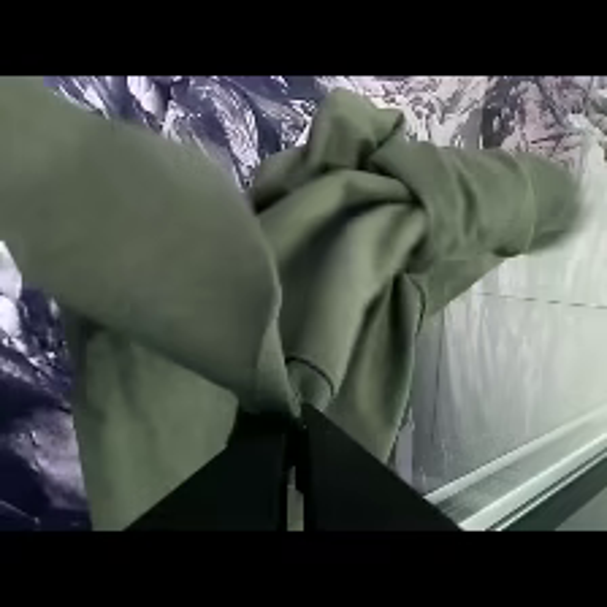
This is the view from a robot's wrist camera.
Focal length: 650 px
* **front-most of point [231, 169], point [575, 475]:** Point [231, 169].
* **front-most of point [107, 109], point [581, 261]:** Point [107, 109].
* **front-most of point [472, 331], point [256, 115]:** Point [256, 115].
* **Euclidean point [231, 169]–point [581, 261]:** 54 cm.
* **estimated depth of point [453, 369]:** 55 cm.
